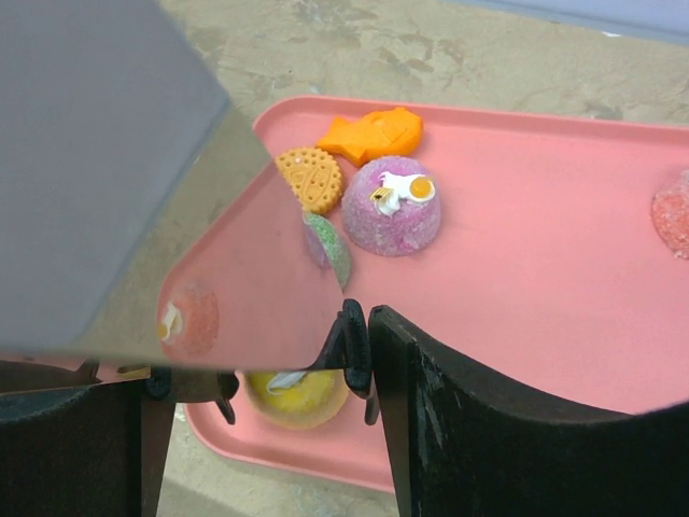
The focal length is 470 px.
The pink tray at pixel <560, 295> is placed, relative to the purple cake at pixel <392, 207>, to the right in this shot.
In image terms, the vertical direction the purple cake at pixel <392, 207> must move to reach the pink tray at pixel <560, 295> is down.
